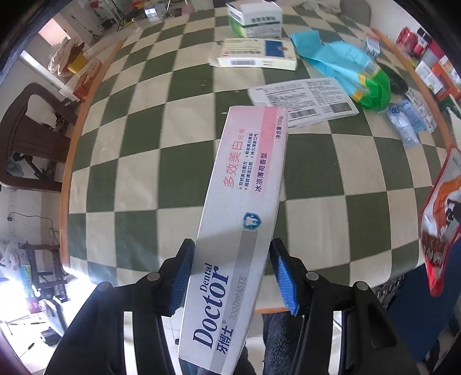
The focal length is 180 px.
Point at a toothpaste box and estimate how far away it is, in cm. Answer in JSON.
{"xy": [245, 202], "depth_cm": 11.1}
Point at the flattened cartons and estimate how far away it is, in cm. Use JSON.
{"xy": [305, 99], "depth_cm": 22.4}
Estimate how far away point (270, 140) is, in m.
0.116
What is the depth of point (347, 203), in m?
0.191
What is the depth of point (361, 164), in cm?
19.6
